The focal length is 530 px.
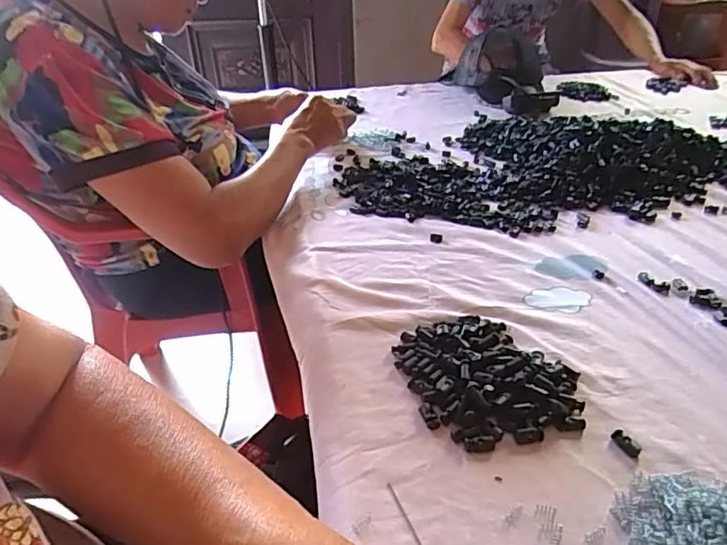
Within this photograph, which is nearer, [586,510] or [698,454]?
[586,510]

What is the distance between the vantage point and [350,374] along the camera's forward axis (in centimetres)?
44.9

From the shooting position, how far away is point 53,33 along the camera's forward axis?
0.58 metres

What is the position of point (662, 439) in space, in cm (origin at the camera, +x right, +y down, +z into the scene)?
(21.7, 12.1, 38.4)

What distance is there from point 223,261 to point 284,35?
1.68 metres

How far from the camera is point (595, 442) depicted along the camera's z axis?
0.39 meters

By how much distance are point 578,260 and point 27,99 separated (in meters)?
0.63

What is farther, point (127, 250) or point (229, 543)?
point (127, 250)

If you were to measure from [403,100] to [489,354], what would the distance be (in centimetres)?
80.6

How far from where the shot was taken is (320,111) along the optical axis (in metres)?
0.80

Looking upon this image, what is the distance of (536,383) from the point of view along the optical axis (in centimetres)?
41.1

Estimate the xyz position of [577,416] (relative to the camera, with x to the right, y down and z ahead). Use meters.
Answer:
(0.162, 0.109, 0.401)

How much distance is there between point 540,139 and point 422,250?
329mm

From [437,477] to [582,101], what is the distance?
0.93m

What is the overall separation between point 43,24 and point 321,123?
365 millimetres

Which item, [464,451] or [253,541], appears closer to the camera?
[253,541]

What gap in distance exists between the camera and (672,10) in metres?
2.14

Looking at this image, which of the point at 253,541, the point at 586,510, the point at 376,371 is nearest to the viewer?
the point at 253,541

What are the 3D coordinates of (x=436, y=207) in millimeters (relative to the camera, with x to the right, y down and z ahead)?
(94, -84, 684)

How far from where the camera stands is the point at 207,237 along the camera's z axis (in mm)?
621

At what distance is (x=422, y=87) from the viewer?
1172 millimetres

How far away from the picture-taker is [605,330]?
484 mm

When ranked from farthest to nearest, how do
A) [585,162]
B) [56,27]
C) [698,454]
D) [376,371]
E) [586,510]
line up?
[585,162] → [56,27] → [376,371] → [698,454] → [586,510]
